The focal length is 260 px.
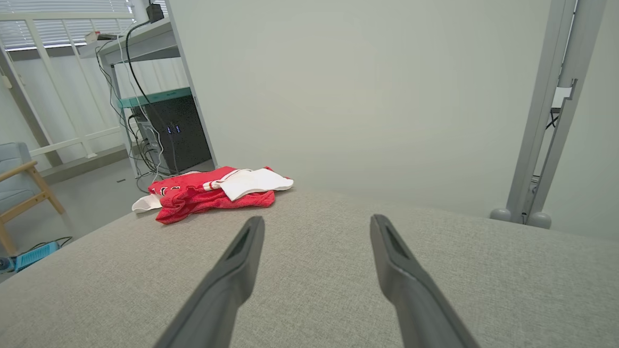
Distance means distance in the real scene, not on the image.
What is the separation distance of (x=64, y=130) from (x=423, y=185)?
2920mm

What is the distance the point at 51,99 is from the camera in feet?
7.266

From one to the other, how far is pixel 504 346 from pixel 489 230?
0.527 feet

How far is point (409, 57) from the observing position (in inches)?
21.72

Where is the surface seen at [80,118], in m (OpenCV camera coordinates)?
(-2.003, -0.483, 2.318)

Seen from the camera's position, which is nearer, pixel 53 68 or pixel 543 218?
pixel 543 218

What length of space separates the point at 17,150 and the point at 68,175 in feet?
2.472

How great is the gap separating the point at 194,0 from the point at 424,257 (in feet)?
3.048

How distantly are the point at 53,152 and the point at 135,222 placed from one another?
260.8 centimetres

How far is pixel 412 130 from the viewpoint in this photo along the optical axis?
1.960 ft

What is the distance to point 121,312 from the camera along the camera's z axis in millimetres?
243

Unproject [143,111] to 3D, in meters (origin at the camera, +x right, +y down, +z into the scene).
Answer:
(-0.979, -0.367, 1.585)

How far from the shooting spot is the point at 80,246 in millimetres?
387

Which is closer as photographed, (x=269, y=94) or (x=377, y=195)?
(x=377, y=195)

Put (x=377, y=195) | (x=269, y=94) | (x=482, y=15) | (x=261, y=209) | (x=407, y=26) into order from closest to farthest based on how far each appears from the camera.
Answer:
(x=261, y=209) < (x=482, y=15) < (x=407, y=26) < (x=377, y=195) < (x=269, y=94)

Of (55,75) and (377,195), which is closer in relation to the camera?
(377,195)

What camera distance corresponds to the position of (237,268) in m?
0.079

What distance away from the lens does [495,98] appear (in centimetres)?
49.3

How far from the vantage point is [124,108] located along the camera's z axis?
5.463 ft

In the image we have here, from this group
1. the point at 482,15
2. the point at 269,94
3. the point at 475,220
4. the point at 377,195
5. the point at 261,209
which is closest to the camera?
the point at 475,220

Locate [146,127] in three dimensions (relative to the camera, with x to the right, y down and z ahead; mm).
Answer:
(-1023, -288, 1683)

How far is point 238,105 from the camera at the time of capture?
874 mm

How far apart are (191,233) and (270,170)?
0.206 metres
